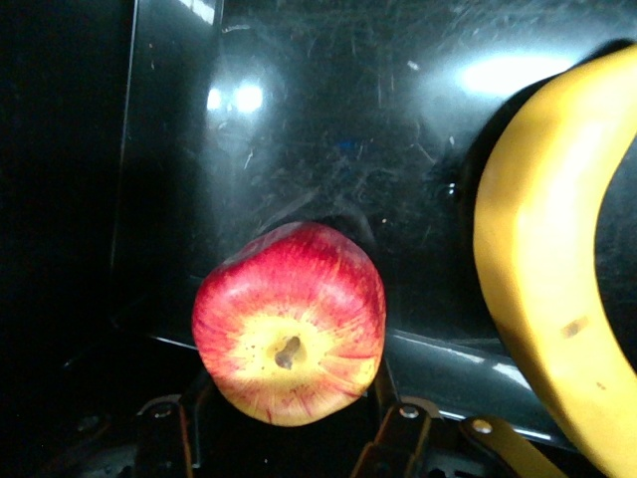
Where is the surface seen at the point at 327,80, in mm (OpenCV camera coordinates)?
(3, -68, 161)

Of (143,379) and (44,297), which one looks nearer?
(44,297)

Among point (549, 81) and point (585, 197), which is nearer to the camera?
point (585, 197)

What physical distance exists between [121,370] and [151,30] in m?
0.153

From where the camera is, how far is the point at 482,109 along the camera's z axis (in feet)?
0.517

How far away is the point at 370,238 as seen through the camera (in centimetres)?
17.7

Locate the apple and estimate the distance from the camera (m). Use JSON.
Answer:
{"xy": [290, 334], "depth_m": 0.121}

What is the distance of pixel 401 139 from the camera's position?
0.164 metres

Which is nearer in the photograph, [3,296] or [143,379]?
[3,296]

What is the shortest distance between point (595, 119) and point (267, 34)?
125 mm

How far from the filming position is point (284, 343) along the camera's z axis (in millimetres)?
123

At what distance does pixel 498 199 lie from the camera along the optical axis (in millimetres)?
139

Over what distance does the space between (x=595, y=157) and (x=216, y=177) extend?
0.482ft

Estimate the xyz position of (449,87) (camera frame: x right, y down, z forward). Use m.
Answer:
(0.052, -0.064, 0.157)

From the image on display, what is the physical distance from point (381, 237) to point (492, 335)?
72 millimetres

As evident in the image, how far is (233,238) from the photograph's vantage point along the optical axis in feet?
0.605

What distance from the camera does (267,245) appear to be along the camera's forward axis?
126 millimetres

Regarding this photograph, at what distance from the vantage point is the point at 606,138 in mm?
122
